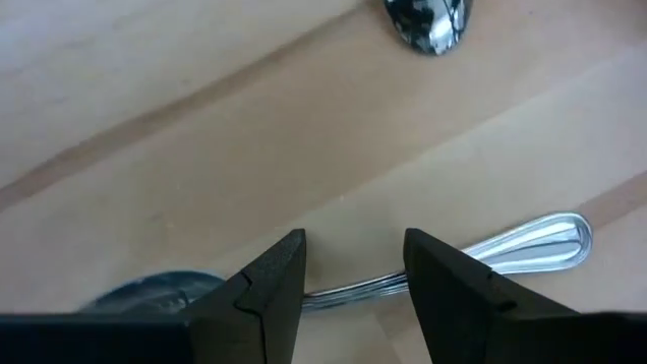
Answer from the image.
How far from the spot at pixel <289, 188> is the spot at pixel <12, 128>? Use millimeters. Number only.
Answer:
81
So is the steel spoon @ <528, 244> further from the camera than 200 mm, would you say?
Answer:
no
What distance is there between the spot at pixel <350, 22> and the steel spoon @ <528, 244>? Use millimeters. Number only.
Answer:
93
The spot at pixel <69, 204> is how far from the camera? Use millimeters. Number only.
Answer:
100
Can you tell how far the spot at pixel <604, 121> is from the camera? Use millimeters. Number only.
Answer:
110
